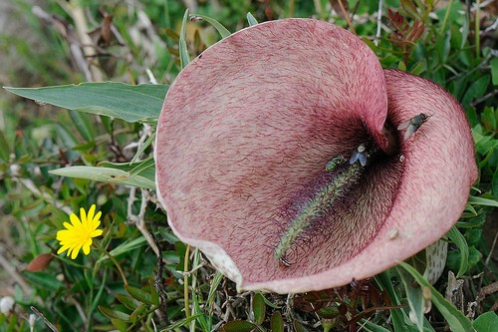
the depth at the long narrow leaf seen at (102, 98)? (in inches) Depth: 15.9 in.
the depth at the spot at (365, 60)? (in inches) Depth: 14.4 in.
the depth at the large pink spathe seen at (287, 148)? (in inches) Depth: 15.2 in.
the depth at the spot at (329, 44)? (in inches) Depth: 14.5 in.
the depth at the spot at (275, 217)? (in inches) Depth: 14.8 in.
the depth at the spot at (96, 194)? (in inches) Depth: 19.1 in.
